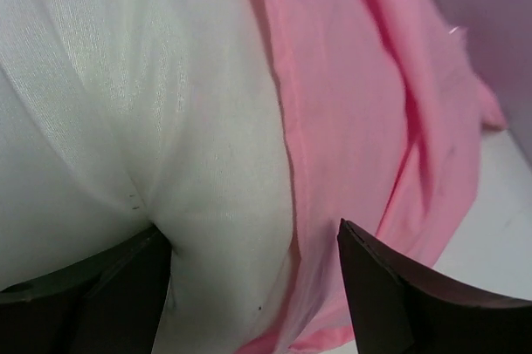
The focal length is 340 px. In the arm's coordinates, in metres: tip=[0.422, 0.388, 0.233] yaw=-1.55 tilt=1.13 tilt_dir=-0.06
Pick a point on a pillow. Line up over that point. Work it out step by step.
Pillow: pixel (123, 106)
Where the gripper would land: (257, 228)
Gap right in the picture ~ -0.047 m
Gap up in the picture ~ 0.029 m
Picture right, in the arm's axes = (cos(yaw), sin(yaw)) = (cos(-1.55), sin(-1.55)) = (0.021, -1.000)
Picture up, in the arm's axes = (-sin(yaw), cos(yaw)) = (1.000, 0.021)
Move = gap right * picture right + gap up * picture up = -0.047 * (0.021, -1.000) + 0.029 * (1.000, 0.021) = (0.028, 0.048) m
New position = tip + move = (0.422, 0.388) + (0.028, 0.048) = (0.450, 0.436) m
Distance to move = sqrt(0.028**2 + 0.048**2) = 0.056 m
Already lined up (within 0.02 m)? 0.056 >= 0.02, so no
